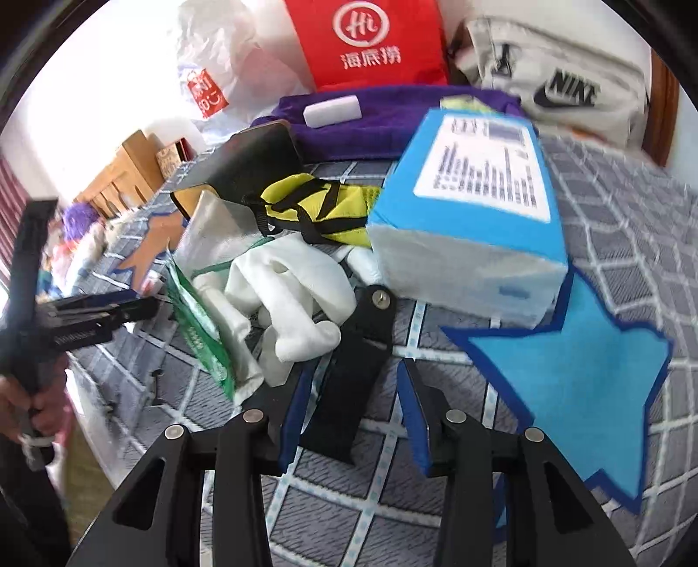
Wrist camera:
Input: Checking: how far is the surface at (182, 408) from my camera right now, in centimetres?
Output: 13.8 centimetres.
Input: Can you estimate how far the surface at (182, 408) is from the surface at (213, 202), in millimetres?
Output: 155 millimetres.
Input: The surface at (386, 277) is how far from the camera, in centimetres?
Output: 13.9 centimetres.
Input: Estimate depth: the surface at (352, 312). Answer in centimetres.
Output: 13.8 centimetres.
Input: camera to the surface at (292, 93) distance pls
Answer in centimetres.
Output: 36.8 centimetres.
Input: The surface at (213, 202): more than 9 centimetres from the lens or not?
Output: Yes.
